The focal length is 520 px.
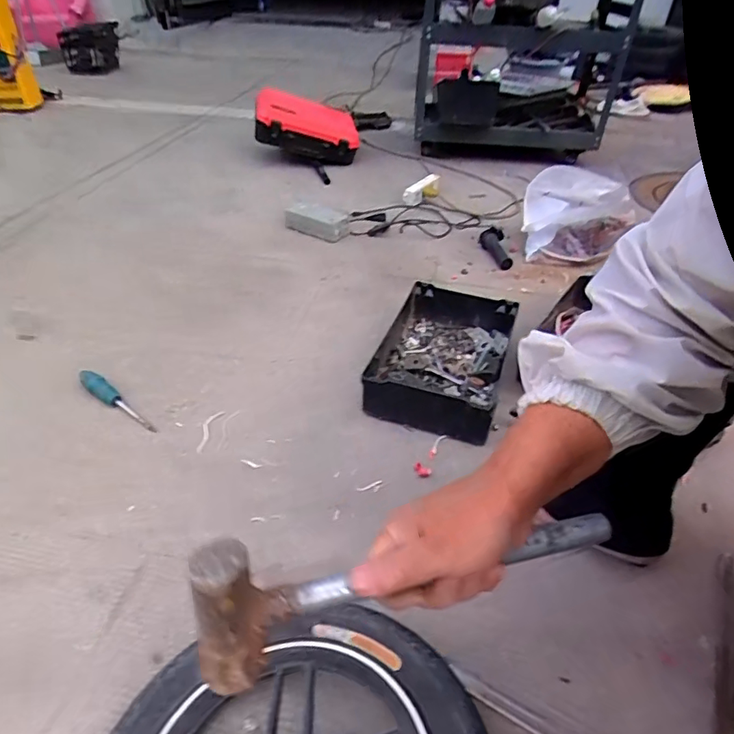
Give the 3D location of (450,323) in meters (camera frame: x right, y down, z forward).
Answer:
(0.166, -0.086, 1.019)

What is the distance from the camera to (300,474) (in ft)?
2.480

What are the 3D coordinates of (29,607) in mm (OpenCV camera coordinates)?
(-394, 281, 603)

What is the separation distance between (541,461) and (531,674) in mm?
360

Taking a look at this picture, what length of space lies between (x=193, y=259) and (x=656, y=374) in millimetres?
1084

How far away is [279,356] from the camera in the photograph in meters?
0.971

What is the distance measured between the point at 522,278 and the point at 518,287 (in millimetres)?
45

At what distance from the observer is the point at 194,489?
0.729m

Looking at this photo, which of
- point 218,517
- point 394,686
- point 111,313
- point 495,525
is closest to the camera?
point 495,525

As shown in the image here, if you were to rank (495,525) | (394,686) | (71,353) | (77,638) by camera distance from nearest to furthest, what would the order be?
(495,525), (394,686), (77,638), (71,353)

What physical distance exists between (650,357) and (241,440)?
606 millimetres

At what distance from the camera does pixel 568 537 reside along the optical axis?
37.0cm

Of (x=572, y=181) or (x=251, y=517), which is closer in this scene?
(x=251, y=517)

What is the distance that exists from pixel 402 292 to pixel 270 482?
1.865ft

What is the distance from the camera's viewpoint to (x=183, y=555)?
650 millimetres

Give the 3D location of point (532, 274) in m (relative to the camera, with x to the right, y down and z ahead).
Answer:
(0.391, -0.218, 1.220)

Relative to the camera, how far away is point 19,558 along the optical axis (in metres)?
0.649

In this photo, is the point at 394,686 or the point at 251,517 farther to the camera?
the point at 251,517

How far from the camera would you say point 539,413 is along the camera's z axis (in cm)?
35.3

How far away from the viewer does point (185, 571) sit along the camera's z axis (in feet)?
2.070

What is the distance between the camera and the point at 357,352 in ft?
3.243

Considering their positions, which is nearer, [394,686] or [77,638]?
[394,686]

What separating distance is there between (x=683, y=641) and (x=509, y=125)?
5.323ft
